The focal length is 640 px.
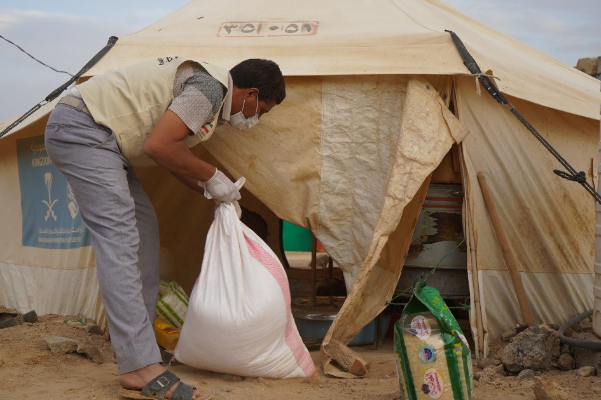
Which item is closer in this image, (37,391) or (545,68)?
(37,391)

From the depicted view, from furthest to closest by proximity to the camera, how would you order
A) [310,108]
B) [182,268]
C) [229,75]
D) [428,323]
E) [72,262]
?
[182,268] > [72,262] > [310,108] > [229,75] > [428,323]

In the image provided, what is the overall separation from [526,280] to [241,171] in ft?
5.41

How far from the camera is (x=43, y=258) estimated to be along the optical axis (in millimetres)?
4351

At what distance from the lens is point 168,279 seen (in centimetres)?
450

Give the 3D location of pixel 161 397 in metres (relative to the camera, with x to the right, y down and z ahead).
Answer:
(-0.53, 0.76, 2.41)

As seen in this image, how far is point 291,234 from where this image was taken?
7549 mm

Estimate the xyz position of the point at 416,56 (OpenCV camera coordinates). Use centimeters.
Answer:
(57, -72, 318)

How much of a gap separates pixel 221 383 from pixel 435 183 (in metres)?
1.57

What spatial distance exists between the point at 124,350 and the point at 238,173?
1163 mm

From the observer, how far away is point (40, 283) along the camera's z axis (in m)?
4.38

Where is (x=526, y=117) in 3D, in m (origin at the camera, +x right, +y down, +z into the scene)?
(1.25, -0.46, 3.56)

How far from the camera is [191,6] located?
172 inches

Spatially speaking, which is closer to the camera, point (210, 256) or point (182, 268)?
point (210, 256)

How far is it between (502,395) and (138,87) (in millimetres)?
1951

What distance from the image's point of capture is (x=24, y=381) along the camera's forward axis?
2728mm

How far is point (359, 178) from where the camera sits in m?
3.24

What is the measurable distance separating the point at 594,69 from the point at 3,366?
251 inches

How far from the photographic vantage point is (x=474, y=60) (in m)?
3.08

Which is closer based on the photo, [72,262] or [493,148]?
[493,148]

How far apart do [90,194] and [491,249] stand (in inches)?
80.2

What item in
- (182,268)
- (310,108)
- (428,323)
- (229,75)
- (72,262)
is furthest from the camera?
(182,268)

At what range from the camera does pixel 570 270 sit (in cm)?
363
